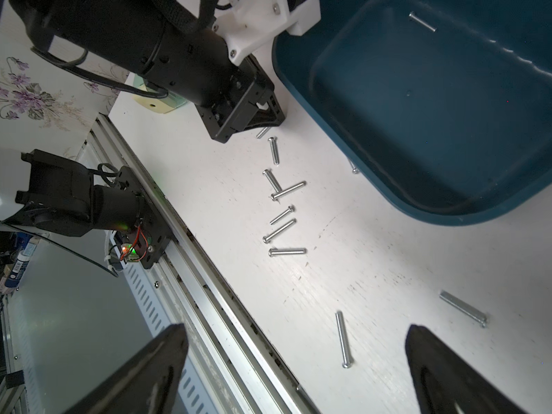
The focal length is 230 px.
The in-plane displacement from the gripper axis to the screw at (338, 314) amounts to 4.5 centimetres to the right and 9.8 centimetres down.
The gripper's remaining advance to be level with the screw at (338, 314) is 9.4 centimetres.
